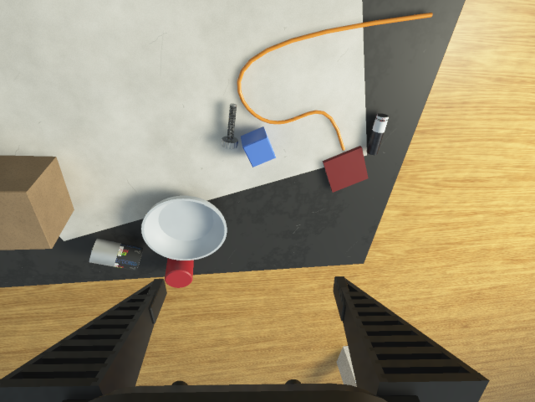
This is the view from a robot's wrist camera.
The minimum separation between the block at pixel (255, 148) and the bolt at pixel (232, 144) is 0.3 centimeters.
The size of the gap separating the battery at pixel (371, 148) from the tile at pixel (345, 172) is 0.4 centimeters.
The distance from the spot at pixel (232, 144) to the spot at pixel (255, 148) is 2.7 centimeters.
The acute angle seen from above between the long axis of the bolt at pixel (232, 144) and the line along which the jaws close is 80°.
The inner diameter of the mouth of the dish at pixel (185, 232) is 10.4 centimeters.
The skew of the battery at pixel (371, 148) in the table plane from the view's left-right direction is 87°.
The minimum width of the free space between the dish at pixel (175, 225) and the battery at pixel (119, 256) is 2.3 centimeters.
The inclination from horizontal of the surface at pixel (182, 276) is 1°.
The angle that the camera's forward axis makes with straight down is 38°.
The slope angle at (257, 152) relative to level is 0°.
